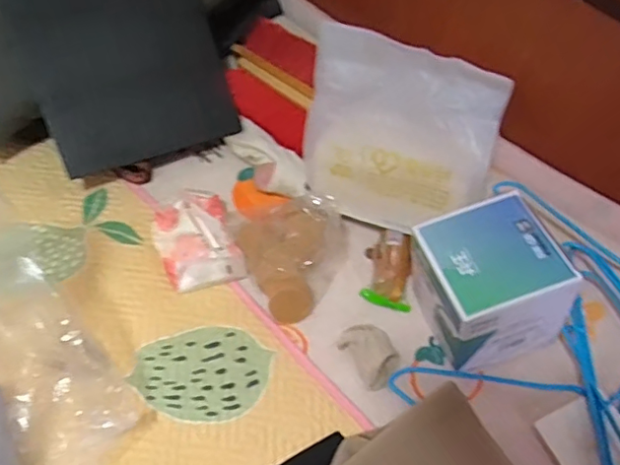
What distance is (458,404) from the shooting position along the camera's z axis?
0.514 m

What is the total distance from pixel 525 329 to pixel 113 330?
462 mm

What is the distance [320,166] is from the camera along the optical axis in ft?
2.377

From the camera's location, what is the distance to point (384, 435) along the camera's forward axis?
0.513 meters

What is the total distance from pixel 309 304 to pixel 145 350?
0.194 meters

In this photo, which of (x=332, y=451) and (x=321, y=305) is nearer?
(x=332, y=451)

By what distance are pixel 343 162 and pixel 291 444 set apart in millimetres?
338

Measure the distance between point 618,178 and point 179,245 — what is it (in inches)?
25.70

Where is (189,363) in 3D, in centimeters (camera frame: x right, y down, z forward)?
(-13.7, 14.9, 64.0)

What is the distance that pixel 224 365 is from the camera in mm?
640

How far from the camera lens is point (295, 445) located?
593mm

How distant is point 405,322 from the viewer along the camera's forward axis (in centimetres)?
69.3

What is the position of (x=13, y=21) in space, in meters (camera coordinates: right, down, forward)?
(-0.367, -0.261, 0.714)

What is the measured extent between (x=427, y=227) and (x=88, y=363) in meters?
0.366

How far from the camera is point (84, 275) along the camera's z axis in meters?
0.701

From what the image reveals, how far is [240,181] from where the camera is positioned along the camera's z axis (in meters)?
0.807

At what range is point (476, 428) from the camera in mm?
512

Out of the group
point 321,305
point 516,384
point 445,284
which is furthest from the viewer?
point 321,305

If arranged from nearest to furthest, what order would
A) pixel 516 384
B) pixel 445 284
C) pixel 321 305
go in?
pixel 445 284 → pixel 516 384 → pixel 321 305

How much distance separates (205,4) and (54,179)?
1.085ft

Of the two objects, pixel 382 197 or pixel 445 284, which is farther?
pixel 382 197

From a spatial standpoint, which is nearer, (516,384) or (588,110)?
(516,384)

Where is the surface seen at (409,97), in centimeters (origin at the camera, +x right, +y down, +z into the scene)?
(11.3, -15.4, 64.7)
